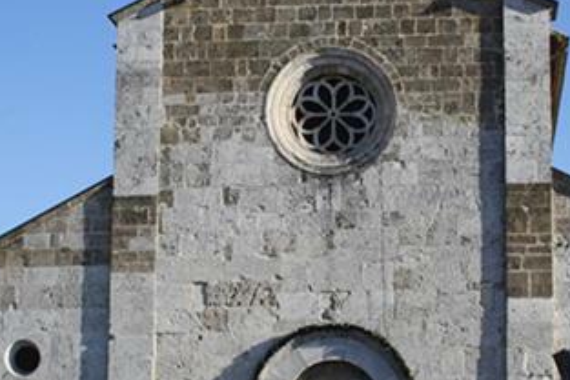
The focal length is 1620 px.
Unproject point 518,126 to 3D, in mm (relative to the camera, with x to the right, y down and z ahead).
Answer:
(3702, -1013, 25606)

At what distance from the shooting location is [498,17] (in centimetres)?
2609

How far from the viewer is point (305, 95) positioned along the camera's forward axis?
26.6m

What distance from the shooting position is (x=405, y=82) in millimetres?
26128

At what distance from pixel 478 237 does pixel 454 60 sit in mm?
2928

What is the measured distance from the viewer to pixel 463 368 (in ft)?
82.3

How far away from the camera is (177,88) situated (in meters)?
26.7

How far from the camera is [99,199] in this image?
26.6m

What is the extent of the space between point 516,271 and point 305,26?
537 centimetres

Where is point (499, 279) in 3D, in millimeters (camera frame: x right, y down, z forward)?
(3366, 1396, 25201)

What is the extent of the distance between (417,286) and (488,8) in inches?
185

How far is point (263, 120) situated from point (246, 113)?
0.31 m

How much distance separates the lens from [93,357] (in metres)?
26.1

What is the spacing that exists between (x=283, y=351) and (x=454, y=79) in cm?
518

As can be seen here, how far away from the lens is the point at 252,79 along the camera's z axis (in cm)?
2654

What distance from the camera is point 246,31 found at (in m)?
26.7

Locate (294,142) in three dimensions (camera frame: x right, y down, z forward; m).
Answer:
(0.15, -0.77, 26.37)

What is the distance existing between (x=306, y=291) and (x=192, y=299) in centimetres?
187
